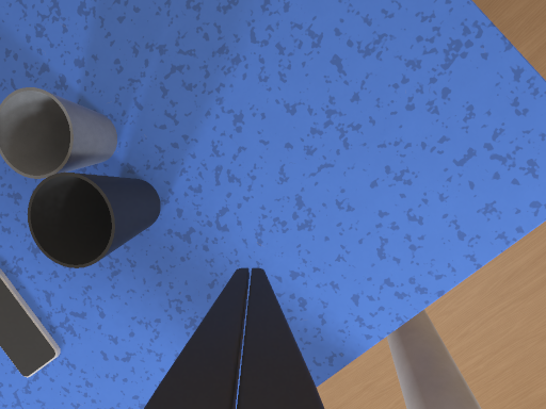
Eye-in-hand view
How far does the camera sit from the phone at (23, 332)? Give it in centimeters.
47.2cm.

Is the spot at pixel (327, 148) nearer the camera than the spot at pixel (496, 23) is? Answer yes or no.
Yes.

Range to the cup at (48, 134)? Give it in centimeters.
39.8cm.

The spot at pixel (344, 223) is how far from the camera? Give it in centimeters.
39.1cm.

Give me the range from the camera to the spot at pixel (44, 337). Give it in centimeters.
46.8cm.

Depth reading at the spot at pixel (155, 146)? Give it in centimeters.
41.5cm.

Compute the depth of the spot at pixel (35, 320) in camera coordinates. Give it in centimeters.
47.0cm.

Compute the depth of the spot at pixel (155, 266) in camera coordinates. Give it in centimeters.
43.6cm.

